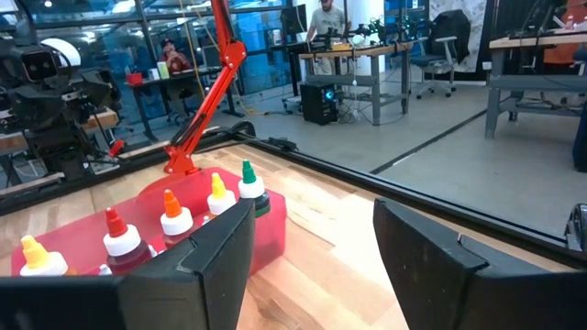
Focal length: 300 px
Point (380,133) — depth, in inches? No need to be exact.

120 in

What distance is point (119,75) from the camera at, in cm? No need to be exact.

359 cm

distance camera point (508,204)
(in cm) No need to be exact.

168 cm

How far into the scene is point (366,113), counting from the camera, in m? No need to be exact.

3.57 m

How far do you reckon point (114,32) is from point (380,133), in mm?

3246 mm

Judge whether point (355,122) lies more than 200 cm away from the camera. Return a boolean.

true

